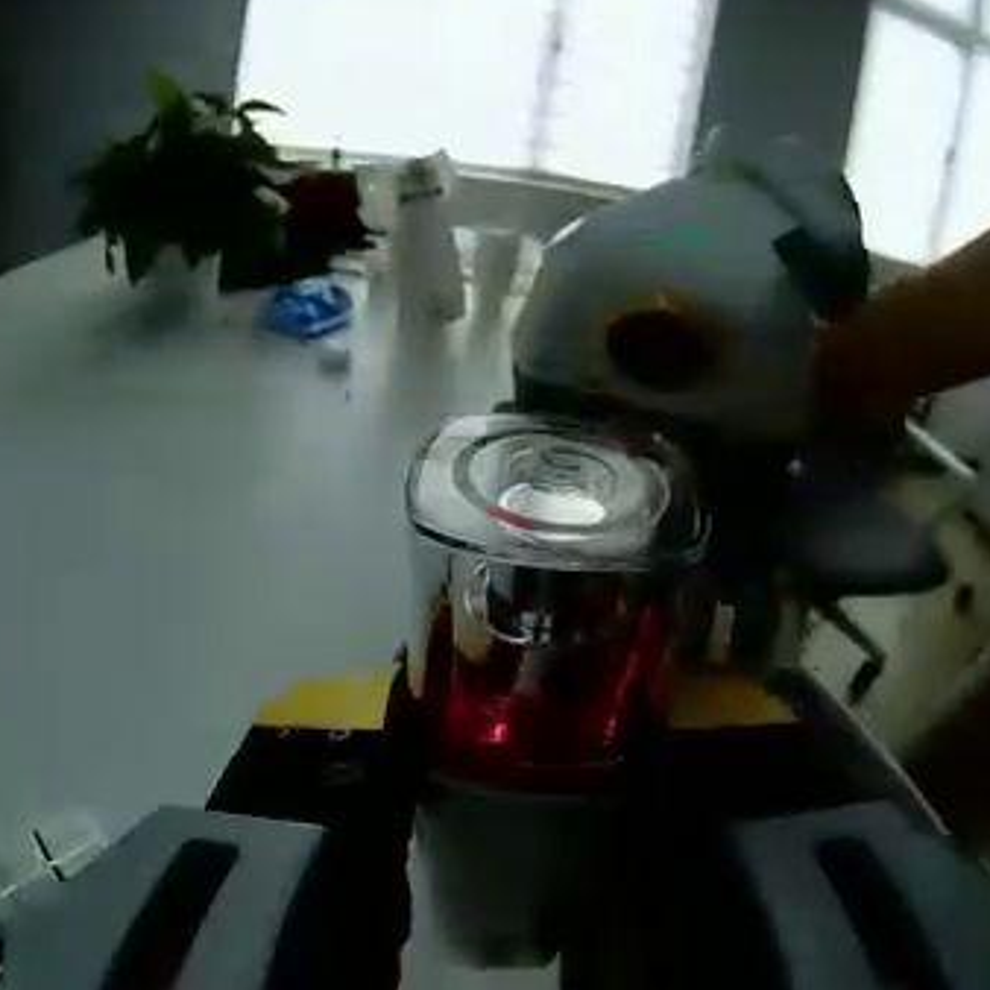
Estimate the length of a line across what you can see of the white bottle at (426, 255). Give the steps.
Real size ≈ 23.5 cm
Opposite edges: (415, 158), (434, 319)
Apparent size = sqrt((434 - 415)^2 + (319 - 158)^2) = 162 px
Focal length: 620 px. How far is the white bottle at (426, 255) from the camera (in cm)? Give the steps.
Depth = focal length * real size / apparent size = 620 * 23.5 / 162 = 89.9 cm
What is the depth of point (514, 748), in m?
0.084
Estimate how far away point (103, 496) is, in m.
0.472
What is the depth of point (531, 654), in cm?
8.3
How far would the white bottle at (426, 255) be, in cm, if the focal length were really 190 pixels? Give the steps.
Depth = focal length * real size / apparent size = 190 * 23.5 / 162 = 27.6 cm
